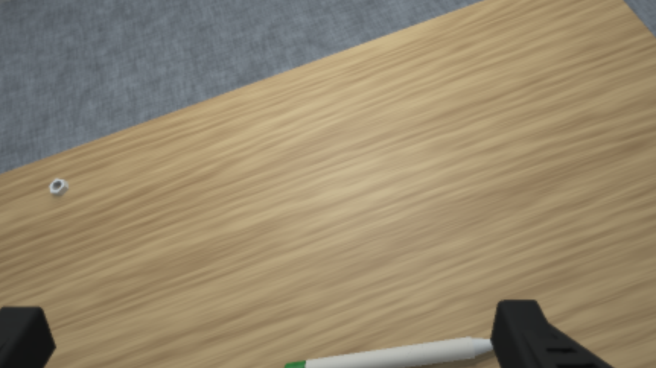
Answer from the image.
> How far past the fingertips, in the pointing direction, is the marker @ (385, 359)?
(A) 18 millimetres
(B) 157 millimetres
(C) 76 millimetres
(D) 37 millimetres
(B) 157 millimetres
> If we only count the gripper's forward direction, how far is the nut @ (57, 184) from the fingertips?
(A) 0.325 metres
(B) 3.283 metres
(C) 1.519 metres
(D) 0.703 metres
(A) 0.325 metres
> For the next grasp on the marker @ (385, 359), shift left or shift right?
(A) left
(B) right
(B) right
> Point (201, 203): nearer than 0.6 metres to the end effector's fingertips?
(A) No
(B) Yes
(B) Yes
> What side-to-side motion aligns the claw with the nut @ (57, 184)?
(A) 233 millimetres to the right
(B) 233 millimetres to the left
(B) 233 millimetres to the left
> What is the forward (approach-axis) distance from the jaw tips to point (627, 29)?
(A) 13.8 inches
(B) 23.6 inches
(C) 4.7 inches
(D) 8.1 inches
(A) 13.8 inches
